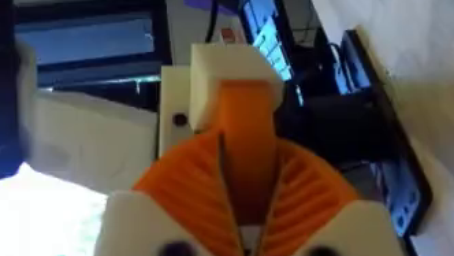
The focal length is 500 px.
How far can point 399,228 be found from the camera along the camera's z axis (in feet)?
1.37

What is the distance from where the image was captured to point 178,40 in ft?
12.51

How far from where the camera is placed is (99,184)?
0.32m

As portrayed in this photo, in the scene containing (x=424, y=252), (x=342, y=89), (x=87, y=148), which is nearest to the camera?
(x=87, y=148)

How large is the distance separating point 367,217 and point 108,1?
406.4 centimetres

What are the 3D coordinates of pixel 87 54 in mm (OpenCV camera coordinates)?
(-1065, -570, 3880)

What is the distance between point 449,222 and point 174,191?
0.885 feet

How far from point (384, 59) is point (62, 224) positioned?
2814mm

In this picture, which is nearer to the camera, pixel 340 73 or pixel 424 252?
pixel 424 252

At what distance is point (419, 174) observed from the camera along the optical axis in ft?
1.26

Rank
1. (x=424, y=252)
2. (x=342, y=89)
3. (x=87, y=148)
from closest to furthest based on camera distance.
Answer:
(x=87, y=148)
(x=424, y=252)
(x=342, y=89)

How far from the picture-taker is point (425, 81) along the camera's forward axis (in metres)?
0.36

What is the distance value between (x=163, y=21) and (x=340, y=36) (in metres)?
3.53

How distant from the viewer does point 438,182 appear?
365 mm

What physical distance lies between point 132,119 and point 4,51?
0.288 feet

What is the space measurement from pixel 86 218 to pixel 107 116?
285.5cm

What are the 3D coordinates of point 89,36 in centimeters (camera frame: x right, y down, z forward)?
(-106.4, -71.3, 391.0)

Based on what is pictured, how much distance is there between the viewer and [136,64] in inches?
151.04

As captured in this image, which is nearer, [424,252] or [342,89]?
[424,252]

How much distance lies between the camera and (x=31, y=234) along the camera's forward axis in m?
2.87

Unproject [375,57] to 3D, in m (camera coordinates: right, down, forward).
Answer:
(0.136, -0.065, 0.452)

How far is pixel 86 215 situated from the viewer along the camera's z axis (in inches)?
118.59

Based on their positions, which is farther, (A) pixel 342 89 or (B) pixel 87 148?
(A) pixel 342 89
